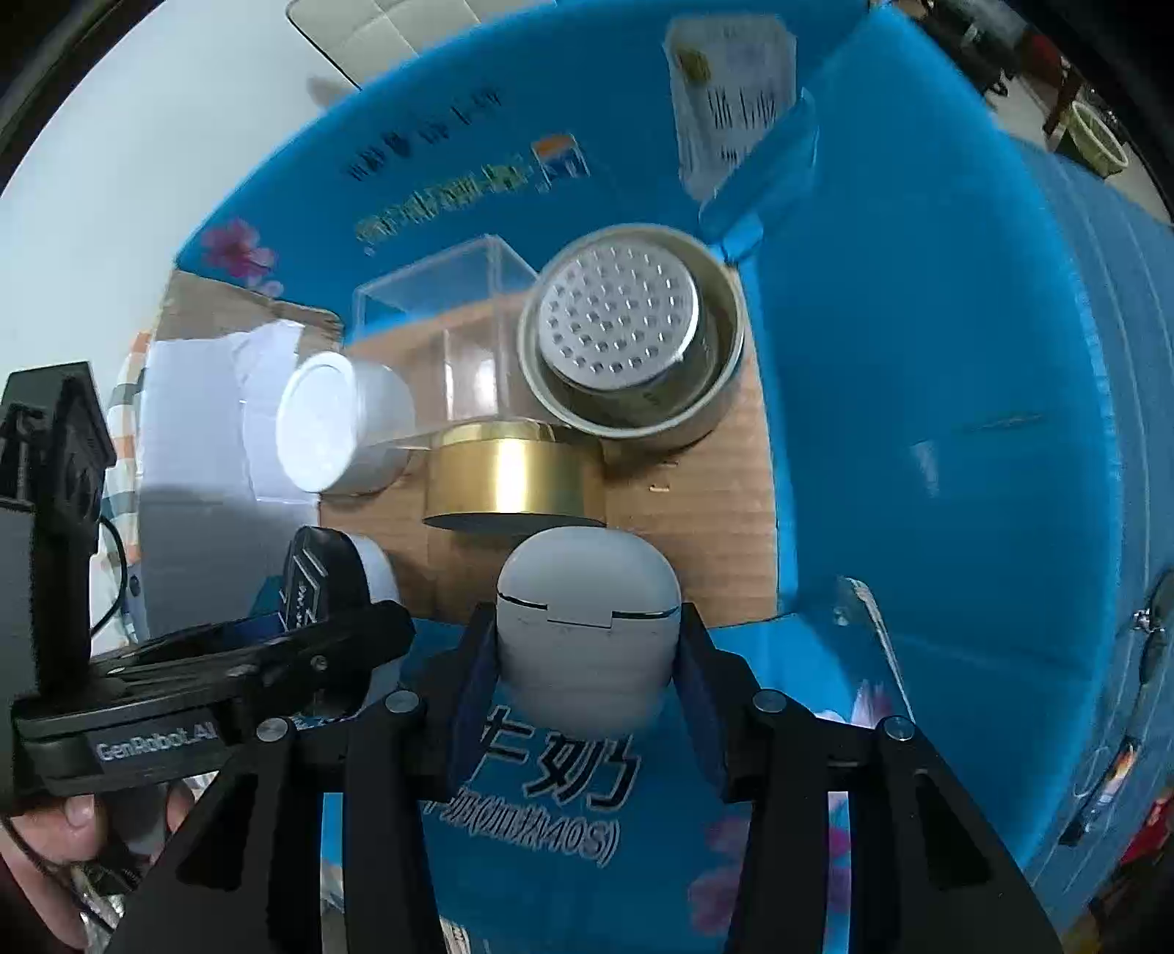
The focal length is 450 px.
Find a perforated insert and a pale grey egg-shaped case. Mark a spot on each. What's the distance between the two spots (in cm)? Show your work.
Perforated insert: at (624, 331), depth: about 10.6 cm
Pale grey egg-shaped case: at (588, 588), depth: about 9.8 cm
Difference across the image: about 6.2 cm
Depth difference = 10.6 - 9.8 = 0.8 cm
Distance = sqrt(difference across the image^2 + depth difference^2) = sqrt(6.2^2 + 0.8^2) = 6.3 cm
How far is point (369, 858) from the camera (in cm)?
3.9
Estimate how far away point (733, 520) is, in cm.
15.0
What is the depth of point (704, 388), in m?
0.114
